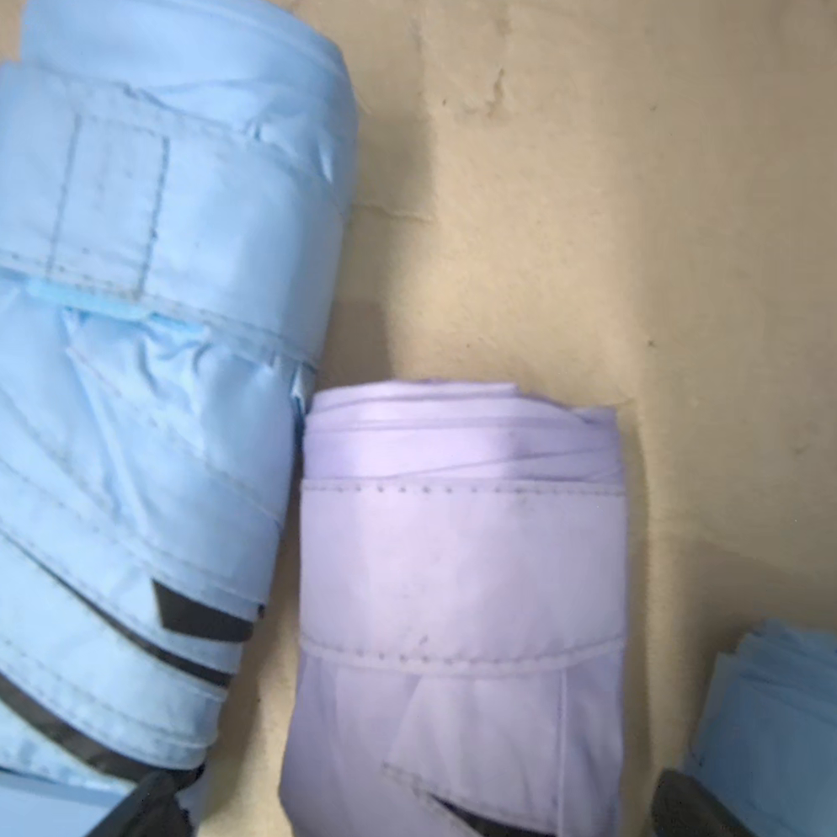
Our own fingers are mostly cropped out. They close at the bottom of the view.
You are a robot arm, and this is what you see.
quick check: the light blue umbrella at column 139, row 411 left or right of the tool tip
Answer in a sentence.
Compared with the jaws, the light blue umbrella at column 139, row 411 is off to the left.
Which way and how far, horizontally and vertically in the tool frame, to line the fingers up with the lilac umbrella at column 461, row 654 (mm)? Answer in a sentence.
To line the gripper up with the lilac umbrella at column 461, row 654 in its own frame, it should move 6 mm to the right and 23 mm up.
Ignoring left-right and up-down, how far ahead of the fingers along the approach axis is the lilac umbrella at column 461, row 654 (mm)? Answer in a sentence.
The approach-axis offset between the TCP and the lilac umbrella at column 461, row 654 is 11 mm.
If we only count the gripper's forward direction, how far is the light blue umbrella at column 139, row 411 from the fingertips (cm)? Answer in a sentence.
The approach depth from the fingertips to the light blue umbrella at column 139, row 411 is about 2.7 cm.
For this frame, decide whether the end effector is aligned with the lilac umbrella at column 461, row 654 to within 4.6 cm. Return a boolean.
True
